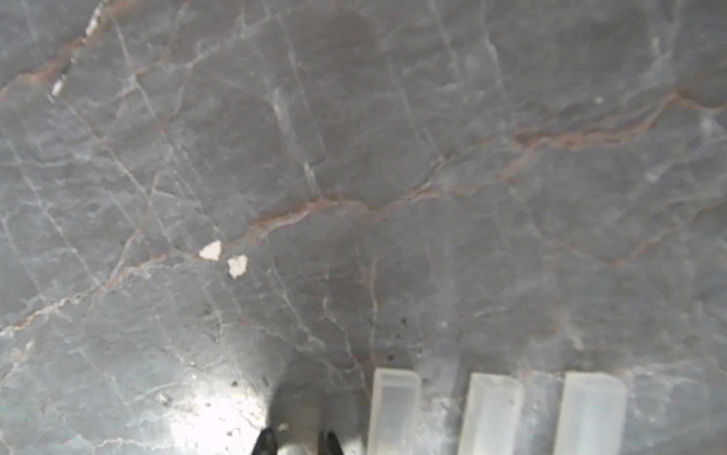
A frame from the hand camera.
In this picture, how far from the camera is the spot at pixel (516, 247)?
Answer:
~87 mm
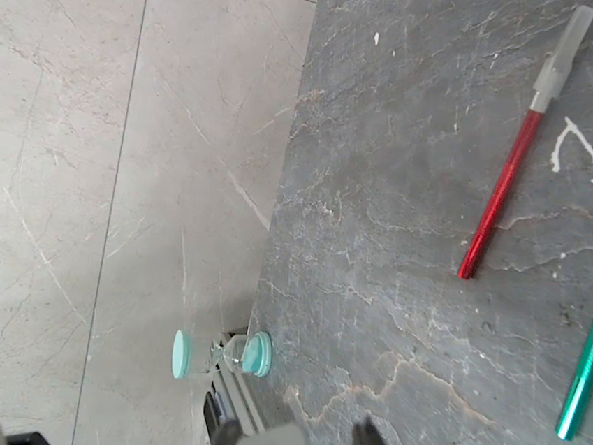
In this picture, how far from the camera is the spot at pixel (116, 346)?
Answer:
~621 mm
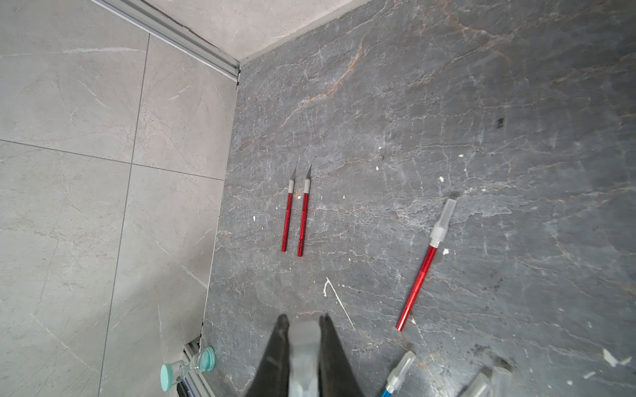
In this picture, how far from the camera is the spot at pixel (549, 232)?
Answer:
~177 mm
